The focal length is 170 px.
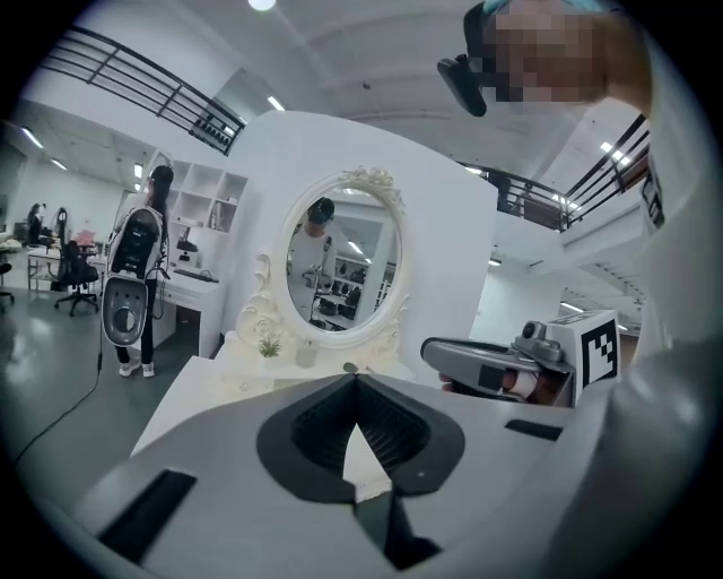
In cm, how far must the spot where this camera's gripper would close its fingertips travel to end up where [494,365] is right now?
10.3

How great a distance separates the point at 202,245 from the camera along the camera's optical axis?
5.633 ft

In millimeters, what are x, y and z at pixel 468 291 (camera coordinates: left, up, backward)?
(-618, -9, -870)

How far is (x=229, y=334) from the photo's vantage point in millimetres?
472

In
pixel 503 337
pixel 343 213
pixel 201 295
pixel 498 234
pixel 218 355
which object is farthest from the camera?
pixel 503 337

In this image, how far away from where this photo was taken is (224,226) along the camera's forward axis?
136.6 centimetres

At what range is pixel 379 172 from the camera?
0.547m

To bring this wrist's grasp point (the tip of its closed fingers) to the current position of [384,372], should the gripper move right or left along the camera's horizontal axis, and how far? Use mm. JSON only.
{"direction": "right", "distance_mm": 92}

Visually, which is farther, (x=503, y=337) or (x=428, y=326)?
(x=503, y=337)

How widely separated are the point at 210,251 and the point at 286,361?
82.19 inches

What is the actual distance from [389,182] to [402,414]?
0.693 m

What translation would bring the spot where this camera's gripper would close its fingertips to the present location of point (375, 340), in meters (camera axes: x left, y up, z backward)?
(-0.061, -0.161, -0.581)

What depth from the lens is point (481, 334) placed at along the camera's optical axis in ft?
9.830

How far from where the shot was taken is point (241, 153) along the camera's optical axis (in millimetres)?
1870

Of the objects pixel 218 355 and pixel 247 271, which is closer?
pixel 218 355

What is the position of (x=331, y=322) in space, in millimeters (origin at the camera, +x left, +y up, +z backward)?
(108, -132, -662)

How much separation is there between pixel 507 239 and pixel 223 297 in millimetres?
4193

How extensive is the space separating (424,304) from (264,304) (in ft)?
2.581

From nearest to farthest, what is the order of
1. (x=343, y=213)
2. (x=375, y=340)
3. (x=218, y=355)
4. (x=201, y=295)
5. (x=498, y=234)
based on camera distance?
(x=218, y=355) < (x=343, y=213) < (x=375, y=340) < (x=201, y=295) < (x=498, y=234)

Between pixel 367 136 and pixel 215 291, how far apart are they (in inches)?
77.72

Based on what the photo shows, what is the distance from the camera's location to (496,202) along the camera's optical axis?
2.781ft

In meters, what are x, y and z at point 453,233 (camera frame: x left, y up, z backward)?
(-0.559, 0.333, -0.908)

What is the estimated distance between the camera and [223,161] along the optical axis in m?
2.065

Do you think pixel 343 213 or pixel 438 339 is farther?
pixel 343 213

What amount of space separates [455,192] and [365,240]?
29.87 inches

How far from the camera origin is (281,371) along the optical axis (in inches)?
17.63

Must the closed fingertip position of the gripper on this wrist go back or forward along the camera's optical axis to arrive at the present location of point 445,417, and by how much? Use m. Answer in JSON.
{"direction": "back", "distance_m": 0.060}
